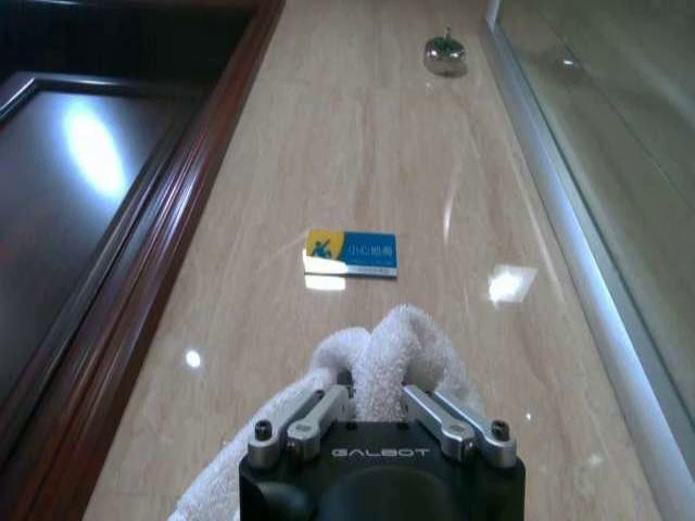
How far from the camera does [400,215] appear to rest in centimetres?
52.4

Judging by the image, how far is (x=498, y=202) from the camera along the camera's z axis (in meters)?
0.543

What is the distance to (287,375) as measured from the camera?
1.268 feet

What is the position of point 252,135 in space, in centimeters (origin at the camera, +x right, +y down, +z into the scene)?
(-17.4, -17.1, 61.9)

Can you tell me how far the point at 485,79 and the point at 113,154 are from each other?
810 millimetres

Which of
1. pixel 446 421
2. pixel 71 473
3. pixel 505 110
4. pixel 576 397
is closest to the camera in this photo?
pixel 446 421

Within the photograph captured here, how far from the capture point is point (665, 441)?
327 mm

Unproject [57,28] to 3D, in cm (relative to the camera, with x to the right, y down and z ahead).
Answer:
(-79.9, -48.0, 95.4)

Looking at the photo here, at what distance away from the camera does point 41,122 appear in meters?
0.829

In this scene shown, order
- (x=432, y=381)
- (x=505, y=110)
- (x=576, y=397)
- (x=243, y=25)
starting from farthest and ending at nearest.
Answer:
(x=243, y=25), (x=505, y=110), (x=576, y=397), (x=432, y=381)

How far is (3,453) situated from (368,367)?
306 millimetres

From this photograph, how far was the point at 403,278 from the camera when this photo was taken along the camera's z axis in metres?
0.463

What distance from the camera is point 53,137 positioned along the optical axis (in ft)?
2.606

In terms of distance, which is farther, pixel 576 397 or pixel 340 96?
pixel 340 96

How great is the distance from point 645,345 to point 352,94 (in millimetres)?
554

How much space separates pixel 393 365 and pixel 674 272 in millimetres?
369

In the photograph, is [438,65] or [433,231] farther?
[438,65]

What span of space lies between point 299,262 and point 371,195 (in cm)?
14.7

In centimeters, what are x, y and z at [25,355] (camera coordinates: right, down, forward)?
(-46.5, 9.7, 50.0)

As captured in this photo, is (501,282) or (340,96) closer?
(501,282)

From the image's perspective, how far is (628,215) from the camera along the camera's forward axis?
1.412ft

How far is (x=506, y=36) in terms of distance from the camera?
0.777 metres

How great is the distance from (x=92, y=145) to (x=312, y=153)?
21.35 inches
